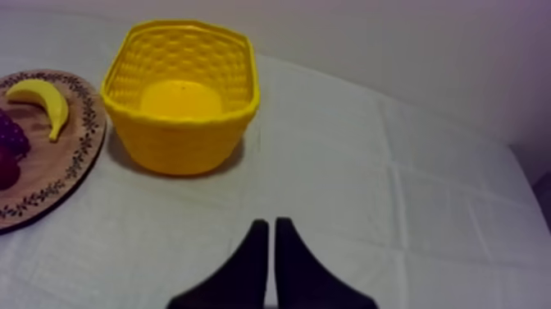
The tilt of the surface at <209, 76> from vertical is 14°.
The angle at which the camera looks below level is 45°.
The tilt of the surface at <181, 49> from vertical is 10°.
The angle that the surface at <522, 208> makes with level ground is 0°.
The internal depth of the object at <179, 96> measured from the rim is 10.6 centimeters.
